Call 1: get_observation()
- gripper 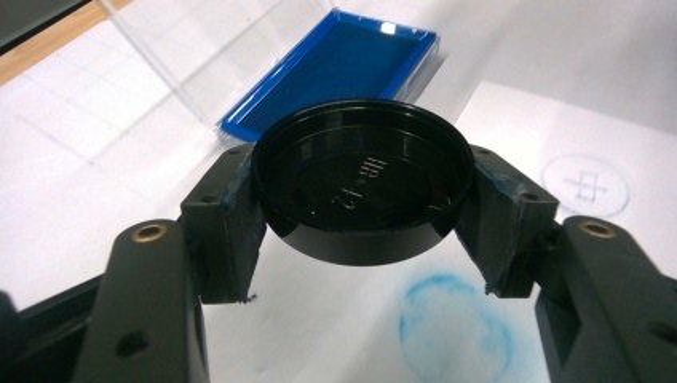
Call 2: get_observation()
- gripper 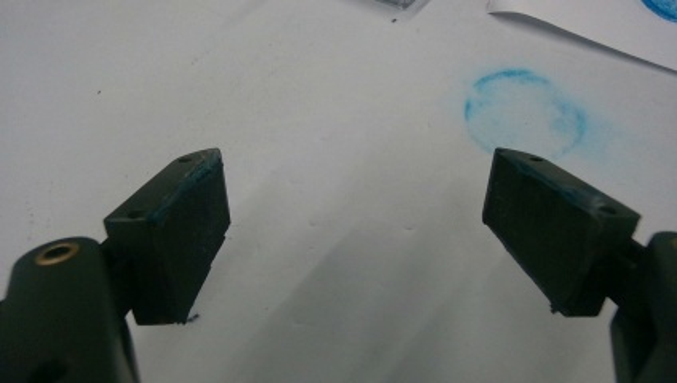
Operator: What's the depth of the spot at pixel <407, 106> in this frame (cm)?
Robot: I'd say 15.4 centimetres.
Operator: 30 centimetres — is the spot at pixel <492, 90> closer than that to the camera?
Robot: yes
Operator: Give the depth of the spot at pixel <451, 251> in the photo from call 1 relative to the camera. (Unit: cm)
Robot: It's about 16.6 centimetres away.
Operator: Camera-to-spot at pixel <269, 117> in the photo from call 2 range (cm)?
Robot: Somewhere near 16.4 centimetres.
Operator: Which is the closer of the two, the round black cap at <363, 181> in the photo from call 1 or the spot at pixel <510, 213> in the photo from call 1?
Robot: That would be the spot at pixel <510, 213> in the photo from call 1.
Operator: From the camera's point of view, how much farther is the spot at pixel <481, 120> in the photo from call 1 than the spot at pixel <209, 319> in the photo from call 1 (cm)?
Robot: Around 4.6 centimetres, I think.
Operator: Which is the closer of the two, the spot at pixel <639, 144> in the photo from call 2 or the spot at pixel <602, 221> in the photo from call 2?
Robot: Going with the spot at pixel <602, 221> in the photo from call 2.
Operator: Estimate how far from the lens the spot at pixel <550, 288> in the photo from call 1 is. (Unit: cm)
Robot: It's about 6.1 centimetres away.
